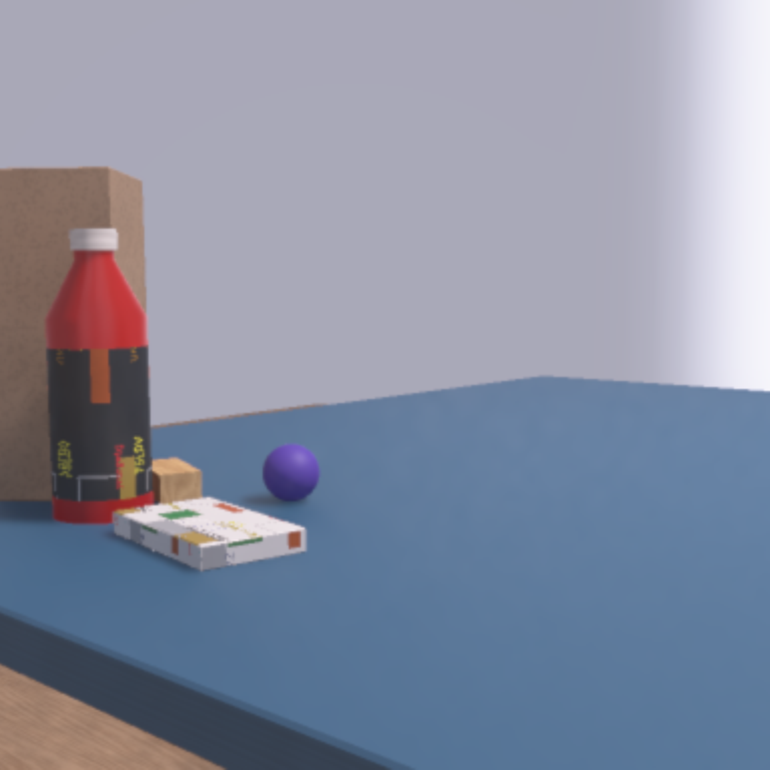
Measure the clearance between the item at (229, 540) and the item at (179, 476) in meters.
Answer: about 0.059 meters
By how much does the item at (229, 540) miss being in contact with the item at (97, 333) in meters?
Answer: about 0.027 meters
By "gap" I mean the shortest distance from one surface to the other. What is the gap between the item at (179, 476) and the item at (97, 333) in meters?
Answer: about 0.010 meters
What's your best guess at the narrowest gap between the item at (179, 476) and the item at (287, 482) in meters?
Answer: about 0.044 meters
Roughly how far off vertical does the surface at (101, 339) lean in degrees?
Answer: about 0 degrees
